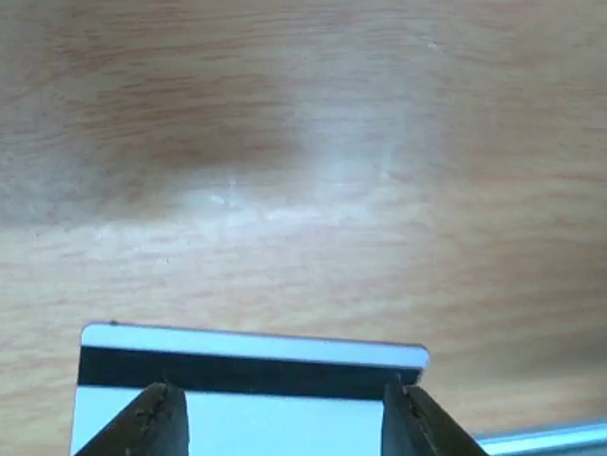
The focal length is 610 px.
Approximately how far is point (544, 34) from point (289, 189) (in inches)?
2.35

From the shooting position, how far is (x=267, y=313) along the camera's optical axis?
14.2 centimetres

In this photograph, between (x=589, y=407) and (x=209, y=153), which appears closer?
(x=209, y=153)

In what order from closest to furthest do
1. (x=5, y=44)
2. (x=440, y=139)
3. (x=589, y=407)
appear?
(x=5, y=44) < (x=440, y=139) < (x=589, y=407)

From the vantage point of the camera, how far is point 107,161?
116 millimetres

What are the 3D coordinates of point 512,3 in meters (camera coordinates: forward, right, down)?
(0.116, 0.040, -0.043)

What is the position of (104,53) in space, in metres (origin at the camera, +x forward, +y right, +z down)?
(0.105, -0.036, -0.031)

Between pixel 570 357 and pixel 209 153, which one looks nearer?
pixel 209 153

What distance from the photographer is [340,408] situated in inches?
6.37

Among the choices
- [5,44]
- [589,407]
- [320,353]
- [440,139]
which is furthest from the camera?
[589,407]

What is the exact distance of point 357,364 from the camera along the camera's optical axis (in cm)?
15.5

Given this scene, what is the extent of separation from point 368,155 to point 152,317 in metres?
0.060

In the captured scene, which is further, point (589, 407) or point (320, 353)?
point (589, 407)

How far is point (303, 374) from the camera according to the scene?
0.153 meters

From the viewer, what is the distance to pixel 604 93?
0.425 feet

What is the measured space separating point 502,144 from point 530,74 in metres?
0.015

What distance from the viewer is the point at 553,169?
0.449ft

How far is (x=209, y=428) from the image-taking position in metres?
0.157

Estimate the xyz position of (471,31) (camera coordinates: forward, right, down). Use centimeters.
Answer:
(11.7, 3.3, -3.8)

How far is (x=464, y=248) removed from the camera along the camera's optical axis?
0.470 ft

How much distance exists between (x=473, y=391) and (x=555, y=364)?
0.024 m

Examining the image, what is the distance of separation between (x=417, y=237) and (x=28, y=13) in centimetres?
9.1

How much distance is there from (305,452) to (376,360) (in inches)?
1.38
